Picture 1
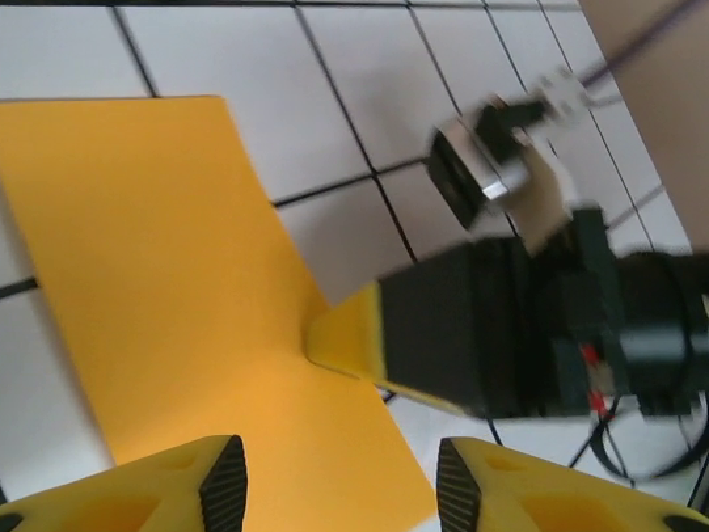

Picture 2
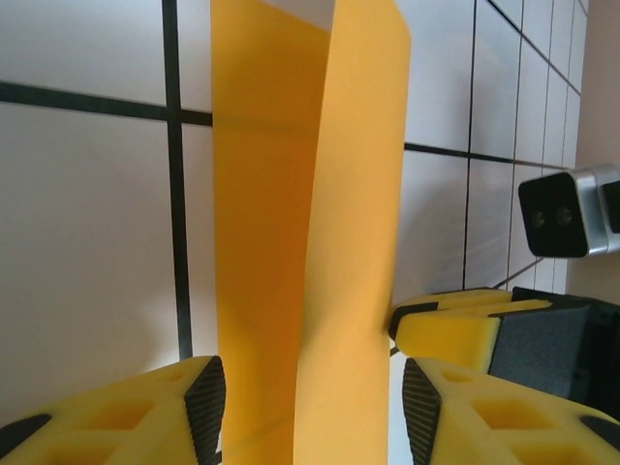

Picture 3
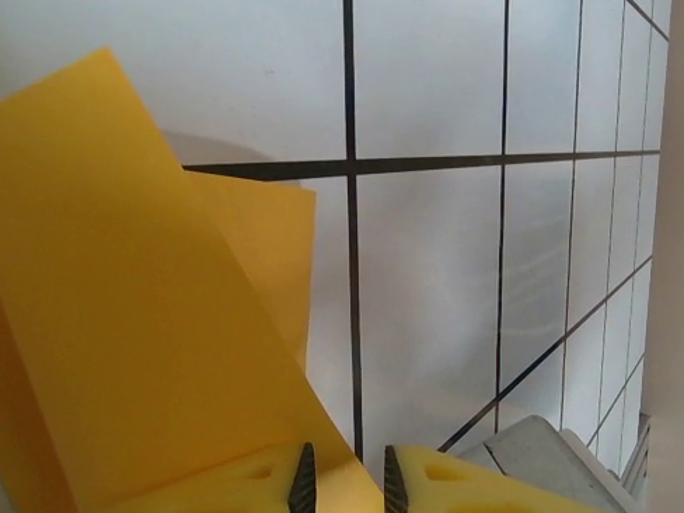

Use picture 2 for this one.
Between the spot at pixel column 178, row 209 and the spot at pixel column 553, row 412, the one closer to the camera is the spot at pixel column 553, row 412.
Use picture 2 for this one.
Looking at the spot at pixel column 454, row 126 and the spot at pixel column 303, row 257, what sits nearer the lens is the spot at pixel column 303, row 257.
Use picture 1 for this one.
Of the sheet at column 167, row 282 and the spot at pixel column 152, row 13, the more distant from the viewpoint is the spot at pixel column 152, row 13.
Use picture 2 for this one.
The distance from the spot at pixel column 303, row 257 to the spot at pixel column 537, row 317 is 0.091 m.
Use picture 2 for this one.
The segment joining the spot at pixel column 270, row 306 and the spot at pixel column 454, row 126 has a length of 0.162 m.
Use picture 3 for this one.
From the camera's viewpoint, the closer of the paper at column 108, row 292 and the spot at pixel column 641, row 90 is the paper at column 108, row 292.
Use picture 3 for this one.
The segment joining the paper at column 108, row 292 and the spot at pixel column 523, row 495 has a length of 0.063 m.
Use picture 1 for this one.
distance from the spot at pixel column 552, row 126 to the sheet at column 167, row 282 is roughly 0.161 m
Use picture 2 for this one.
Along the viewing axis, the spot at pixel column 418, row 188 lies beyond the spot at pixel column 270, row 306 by 0.068 m.
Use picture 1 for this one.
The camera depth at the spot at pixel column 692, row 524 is 0.063 m.
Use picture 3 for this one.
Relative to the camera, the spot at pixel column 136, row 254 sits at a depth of 0.081 m.
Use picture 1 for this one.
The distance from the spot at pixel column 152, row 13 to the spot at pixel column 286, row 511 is 0.209 m.
